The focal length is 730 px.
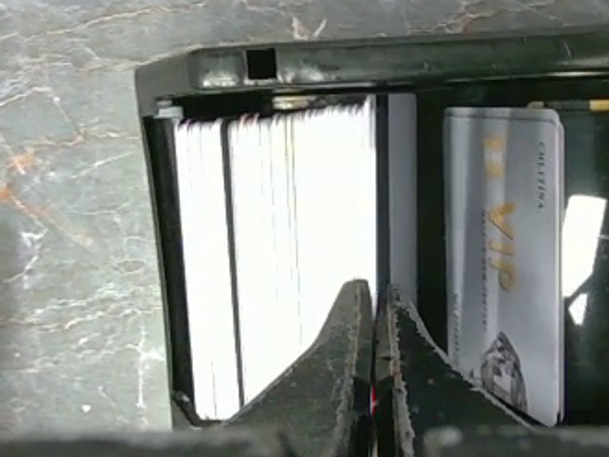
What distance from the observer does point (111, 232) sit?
10.74 inches

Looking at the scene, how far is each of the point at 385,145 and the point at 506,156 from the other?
0.036m

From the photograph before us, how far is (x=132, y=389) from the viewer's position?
28.4cm

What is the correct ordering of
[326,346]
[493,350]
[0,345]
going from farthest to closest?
[0,345]
[493,350]
[326,346]

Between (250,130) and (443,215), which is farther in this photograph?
(443,215)

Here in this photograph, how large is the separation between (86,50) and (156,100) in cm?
7.3

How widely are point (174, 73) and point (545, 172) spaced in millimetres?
102

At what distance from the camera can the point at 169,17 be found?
9.92 inches

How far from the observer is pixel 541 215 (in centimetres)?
19.7

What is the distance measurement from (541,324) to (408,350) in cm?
11.0

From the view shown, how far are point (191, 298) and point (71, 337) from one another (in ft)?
0.328

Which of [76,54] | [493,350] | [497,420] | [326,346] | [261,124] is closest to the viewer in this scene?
[497,420]

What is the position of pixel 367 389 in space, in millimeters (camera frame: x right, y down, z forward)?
(8, 21, 94)

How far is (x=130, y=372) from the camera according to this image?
0.282 metres

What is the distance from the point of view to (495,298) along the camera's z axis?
0.213 metres

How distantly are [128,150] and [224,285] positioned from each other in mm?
87

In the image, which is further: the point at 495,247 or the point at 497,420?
the point at 495,247

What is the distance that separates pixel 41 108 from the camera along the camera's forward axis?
0.271 meters

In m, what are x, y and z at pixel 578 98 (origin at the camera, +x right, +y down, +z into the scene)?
(0.076, -0.036, 0.193)

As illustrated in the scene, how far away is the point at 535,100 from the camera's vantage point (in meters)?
0.198

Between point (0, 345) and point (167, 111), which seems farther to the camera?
point (0, 345)

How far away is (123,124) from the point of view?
10.38 inches

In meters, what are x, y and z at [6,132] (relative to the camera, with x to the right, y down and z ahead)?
(-0.108, -0.035, 0.276)
